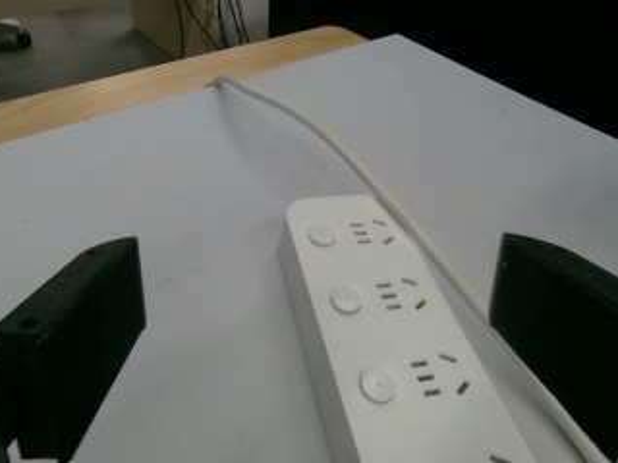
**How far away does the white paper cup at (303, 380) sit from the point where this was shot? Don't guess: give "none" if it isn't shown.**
none

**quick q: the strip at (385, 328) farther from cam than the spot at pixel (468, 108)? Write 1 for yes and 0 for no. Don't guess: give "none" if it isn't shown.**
0

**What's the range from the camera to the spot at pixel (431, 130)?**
381 mm

